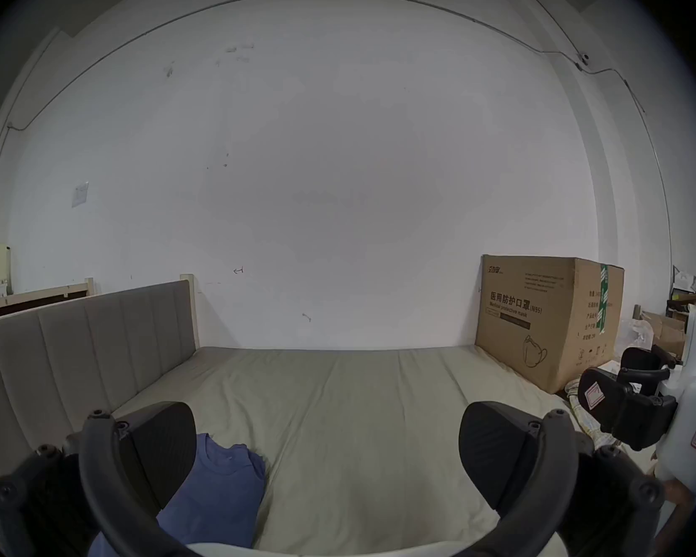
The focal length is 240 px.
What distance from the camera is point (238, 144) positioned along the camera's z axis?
1.011m

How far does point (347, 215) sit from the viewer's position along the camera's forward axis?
3.595ft

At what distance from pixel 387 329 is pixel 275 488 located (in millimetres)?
906

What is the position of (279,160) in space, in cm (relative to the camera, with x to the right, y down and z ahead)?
(-32.1, -58.2, 104.2)

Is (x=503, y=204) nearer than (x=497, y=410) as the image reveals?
No

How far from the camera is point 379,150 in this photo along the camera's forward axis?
108.4 centimetres

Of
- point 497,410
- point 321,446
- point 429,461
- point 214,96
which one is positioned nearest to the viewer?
point 497,410

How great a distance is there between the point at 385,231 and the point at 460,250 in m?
0.420

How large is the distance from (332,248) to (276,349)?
1.829 ft

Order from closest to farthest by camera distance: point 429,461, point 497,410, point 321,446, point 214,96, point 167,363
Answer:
point 497,410
point 429,461
point 321,446
point 167,363
point 214,96

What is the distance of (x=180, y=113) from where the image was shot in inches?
37.20

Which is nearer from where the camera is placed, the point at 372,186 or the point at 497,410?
the point at 497,410

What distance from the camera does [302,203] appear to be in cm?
107.1

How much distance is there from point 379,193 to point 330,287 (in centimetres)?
51.1

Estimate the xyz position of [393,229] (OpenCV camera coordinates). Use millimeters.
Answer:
(219, -236, 1121)

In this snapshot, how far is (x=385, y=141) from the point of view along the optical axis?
108.3 cm

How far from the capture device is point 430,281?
1.159m

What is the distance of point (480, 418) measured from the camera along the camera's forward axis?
69 millimetres

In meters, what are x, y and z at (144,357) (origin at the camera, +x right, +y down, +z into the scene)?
(-0.715, 0.270, 0.603)

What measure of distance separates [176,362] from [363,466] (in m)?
0.878

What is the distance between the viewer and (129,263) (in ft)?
3.209

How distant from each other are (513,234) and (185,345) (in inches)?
72.03

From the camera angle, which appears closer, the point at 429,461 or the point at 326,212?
the point at 429,461
